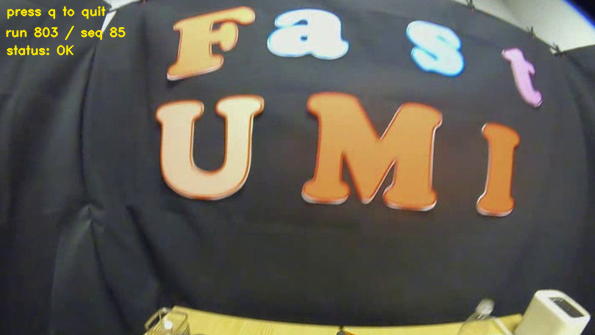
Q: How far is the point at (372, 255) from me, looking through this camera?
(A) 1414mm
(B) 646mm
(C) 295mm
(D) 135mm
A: B
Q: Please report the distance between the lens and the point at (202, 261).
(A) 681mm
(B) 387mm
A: A
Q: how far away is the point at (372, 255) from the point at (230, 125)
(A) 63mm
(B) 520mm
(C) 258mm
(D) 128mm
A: B
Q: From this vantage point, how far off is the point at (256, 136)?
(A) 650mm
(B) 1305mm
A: A
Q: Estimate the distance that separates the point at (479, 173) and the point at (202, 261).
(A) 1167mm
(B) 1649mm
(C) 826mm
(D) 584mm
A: C
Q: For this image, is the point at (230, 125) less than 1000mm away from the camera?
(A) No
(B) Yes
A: B
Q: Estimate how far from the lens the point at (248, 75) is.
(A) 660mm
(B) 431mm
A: A
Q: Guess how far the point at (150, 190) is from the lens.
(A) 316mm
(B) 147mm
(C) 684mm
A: C
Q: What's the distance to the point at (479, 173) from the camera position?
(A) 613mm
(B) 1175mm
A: A
